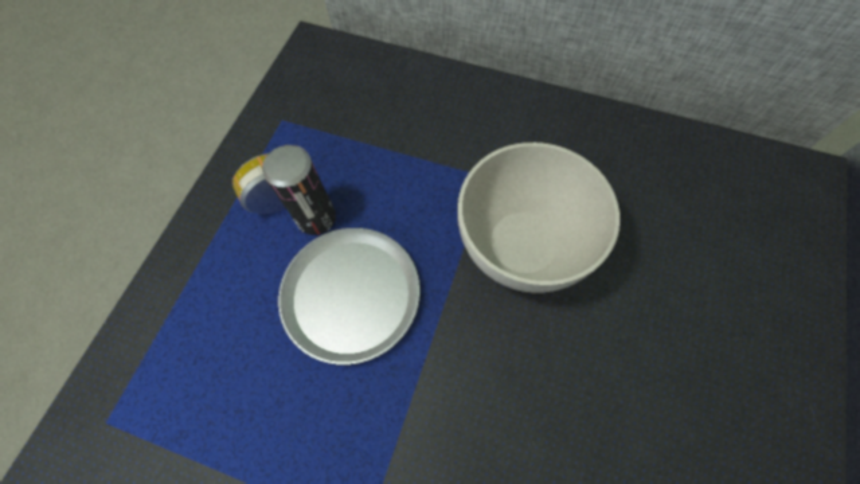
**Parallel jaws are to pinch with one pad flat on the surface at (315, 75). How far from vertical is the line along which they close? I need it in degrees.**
0

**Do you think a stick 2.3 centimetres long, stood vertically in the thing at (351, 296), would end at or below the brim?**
No.

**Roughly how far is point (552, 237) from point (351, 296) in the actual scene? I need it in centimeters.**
26.8

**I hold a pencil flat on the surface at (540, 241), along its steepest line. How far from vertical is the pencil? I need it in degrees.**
90

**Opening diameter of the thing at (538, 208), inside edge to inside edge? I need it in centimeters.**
16.8

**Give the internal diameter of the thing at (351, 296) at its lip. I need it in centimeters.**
16.7

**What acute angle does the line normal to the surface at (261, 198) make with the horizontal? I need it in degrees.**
0

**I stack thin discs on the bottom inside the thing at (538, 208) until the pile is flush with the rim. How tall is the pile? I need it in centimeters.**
9.1

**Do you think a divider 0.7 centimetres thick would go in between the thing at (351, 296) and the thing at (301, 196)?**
Yes.

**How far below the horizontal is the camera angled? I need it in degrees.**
66

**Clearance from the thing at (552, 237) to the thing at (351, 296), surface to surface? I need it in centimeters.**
7.1

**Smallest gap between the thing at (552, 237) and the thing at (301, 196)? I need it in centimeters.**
16.2

